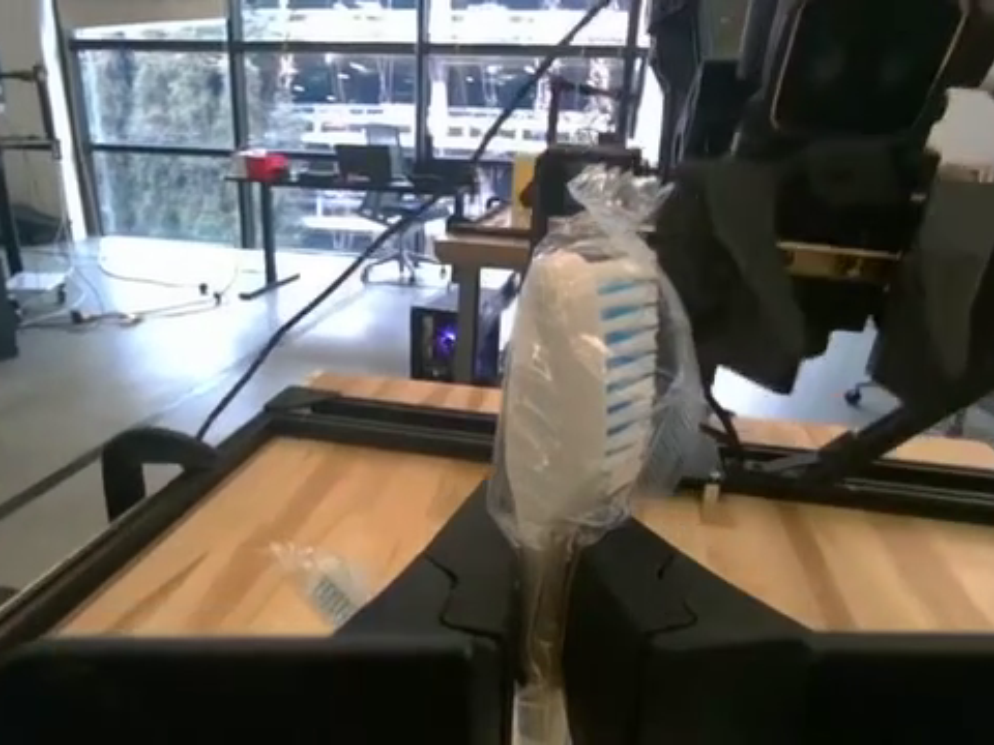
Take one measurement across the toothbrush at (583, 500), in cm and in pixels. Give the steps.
Real span ≈ 1.5 cm
Edge pixels: (507, 493), (626, 504)
Span in pixels = √((626 − 507)² + (504 − 493)²) = 120 px
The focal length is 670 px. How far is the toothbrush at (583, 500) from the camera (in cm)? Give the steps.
Distance from the camera = focal length × real span ÷ span in pixels = 670 × 1.5 ÷ 120 = 8.4 cm
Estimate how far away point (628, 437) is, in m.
0.08
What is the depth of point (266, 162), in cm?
412.5
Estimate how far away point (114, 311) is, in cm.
387.5
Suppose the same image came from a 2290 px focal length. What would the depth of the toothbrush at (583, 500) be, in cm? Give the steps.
Distance from the camera = focal length × real span ÷ span in pixels = 2290 × 1.5 ÷ 120 = 28.6 cm
